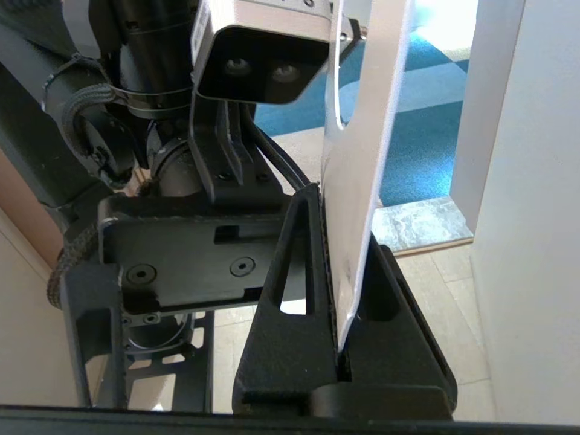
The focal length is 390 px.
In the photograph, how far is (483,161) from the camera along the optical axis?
3.767 feet

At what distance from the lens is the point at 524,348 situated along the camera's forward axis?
756mm

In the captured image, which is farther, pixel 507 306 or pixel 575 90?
pixel 507 306

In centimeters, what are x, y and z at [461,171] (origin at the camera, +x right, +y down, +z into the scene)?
(58.2, -15.6, 134.3)

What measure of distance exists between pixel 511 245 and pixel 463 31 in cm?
239.1

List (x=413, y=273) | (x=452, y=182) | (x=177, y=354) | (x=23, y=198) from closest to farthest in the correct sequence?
(x=177, y=354) < (x=23, y=198) < (x=413, y=273) < (x=452, y=182)

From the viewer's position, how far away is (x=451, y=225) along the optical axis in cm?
136.6

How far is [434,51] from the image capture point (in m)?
2.56

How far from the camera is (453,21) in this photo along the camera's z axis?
2807 millimetres

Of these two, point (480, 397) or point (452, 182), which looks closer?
point (480, 397)

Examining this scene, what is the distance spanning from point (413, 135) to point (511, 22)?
986 mm

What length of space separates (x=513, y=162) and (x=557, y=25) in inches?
11.64

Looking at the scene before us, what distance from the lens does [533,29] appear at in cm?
75.2

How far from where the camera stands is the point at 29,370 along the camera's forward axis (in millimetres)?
883

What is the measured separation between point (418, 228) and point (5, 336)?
1.23m

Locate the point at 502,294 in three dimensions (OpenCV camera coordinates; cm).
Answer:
(49.4, 18.0, 91.6)

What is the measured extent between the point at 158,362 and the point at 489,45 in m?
1.07

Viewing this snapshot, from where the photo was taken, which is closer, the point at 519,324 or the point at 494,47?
the point at 519,324

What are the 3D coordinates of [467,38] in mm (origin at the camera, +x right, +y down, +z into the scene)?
(1176, -1194, 2608)

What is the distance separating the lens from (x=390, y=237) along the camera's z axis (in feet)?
4.55

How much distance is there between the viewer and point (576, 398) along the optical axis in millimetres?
552

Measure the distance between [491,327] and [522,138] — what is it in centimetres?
48.4

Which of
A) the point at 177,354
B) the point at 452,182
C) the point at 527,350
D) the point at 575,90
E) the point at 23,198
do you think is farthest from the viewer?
the point at 452,182
